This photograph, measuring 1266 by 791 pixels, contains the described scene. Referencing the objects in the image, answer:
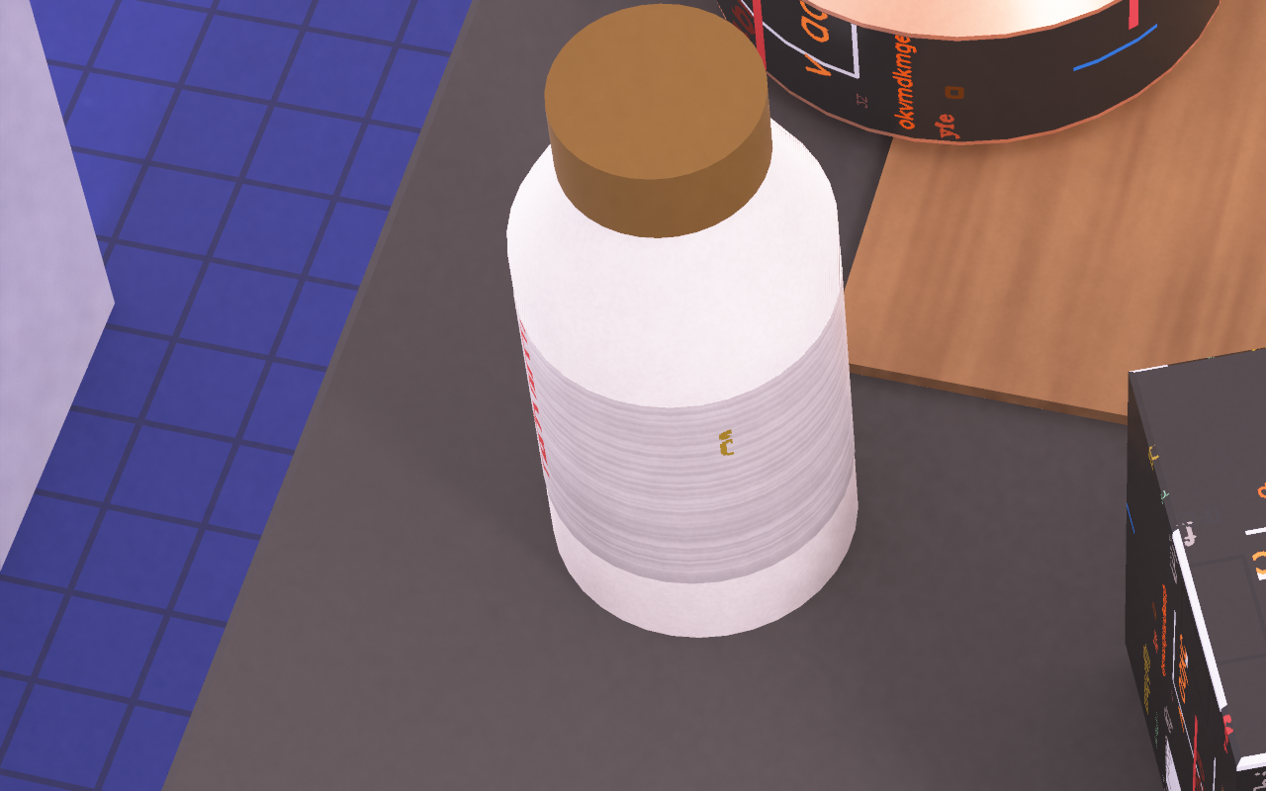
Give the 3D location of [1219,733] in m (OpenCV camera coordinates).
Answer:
(0.076, 0.044, 0.623)

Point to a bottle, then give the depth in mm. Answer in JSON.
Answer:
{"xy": [683, 330], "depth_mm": 655}

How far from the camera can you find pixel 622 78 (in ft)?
2.121

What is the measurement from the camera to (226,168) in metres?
1.725

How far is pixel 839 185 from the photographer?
0.761 metres

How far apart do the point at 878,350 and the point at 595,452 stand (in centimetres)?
7.4

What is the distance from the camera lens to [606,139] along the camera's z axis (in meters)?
0.641

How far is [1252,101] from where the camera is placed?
761 millimetres

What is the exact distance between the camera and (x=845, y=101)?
2.477 ft

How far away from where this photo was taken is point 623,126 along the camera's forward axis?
2.106 feet

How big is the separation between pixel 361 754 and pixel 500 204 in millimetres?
102

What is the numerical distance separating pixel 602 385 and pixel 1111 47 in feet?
0.401

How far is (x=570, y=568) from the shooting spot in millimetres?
721

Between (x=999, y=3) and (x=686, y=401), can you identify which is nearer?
(x=686, y=401)

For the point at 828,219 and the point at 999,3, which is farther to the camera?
the point at 999,3

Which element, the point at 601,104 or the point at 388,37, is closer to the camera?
the point at 601,104

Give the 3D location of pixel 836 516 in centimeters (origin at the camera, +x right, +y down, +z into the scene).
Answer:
(3.0, 1.8, 71.0)

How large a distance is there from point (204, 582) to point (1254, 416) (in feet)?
3.315
